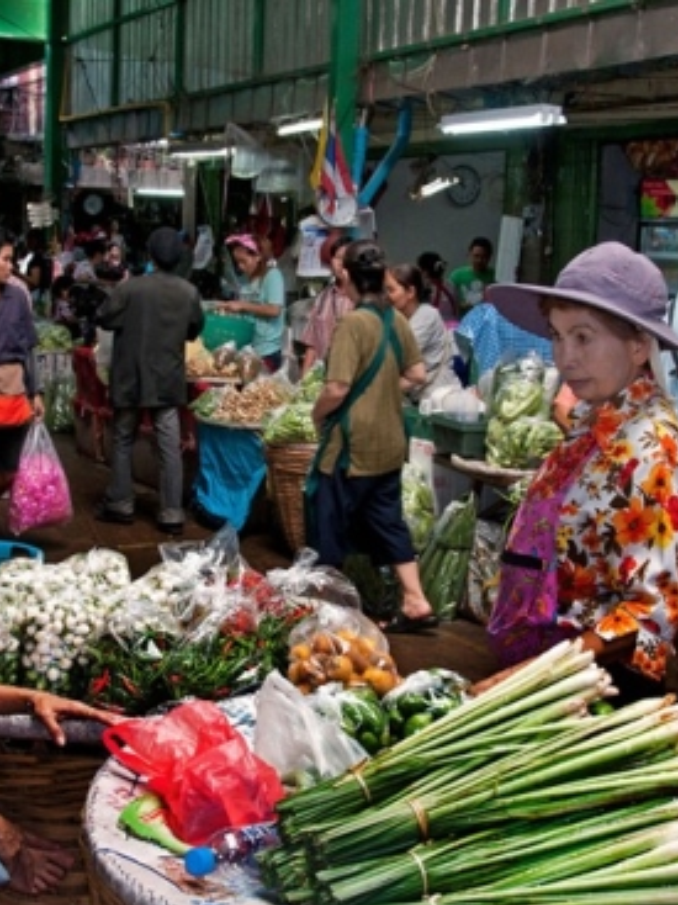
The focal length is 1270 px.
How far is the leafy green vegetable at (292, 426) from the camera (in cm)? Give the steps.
Opposite edges: (262, 432), (316, 432)
Actual size ≈ 32.5 cm
Apparent size = 316 - 262 = 54 px
Distance from the camera = focal length × actual size / apparent size = 1270 × 32.5 / 54 = 764.4 cm
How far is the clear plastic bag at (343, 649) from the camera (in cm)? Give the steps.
Opposite edges: (286, 673), (398, 673)
Actual size ≈ 28.5 cm
Apparent size = 398 - 286 = 112 px
Distance from the camera = focal length × actual size / apparent size = 1270 × 28.5 / 112 = 323.2 cm
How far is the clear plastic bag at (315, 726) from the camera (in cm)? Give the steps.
Opposite edges: (253, 749), (363, 749)
Actual size ≈ 20.6 cm
Apparent size = 363 - 253 = 110 px
Distance from the camera = focal length × actual size / apparent size = 1270 × 20.6 / 110 = 237.8 cm
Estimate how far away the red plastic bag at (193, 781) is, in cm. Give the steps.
Opposite edges: (103, 734), (283, 796)
Actual size ≈ 34.8 cm
Apparent size = √((283 - 103)² + (796 - 734)²) = 190 px
Distance from the camera = focal length × actual size / apparent size = 1270 × 34.8 / 190 = 232.6 cm
